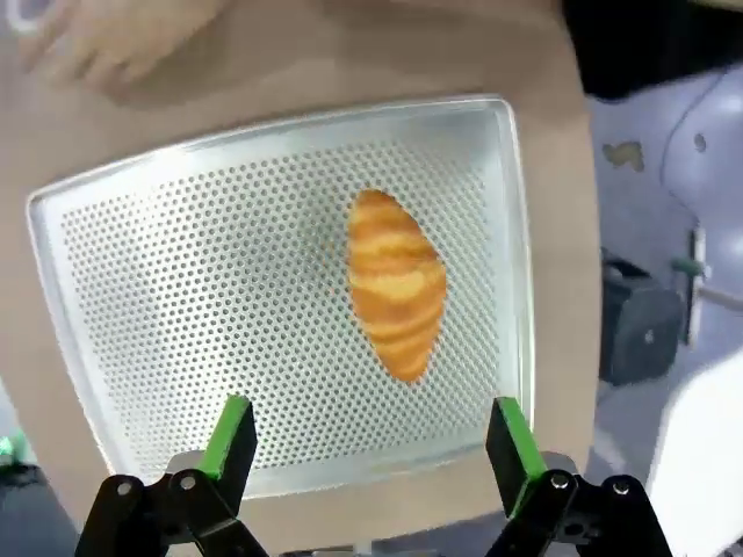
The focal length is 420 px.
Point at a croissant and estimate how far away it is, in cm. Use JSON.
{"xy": [396, 267], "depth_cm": 27.5}
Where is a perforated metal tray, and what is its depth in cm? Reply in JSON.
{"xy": [192, 258], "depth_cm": 30.1}
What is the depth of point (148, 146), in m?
0.279
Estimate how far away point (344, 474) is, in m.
0.353
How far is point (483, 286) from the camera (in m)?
0.337
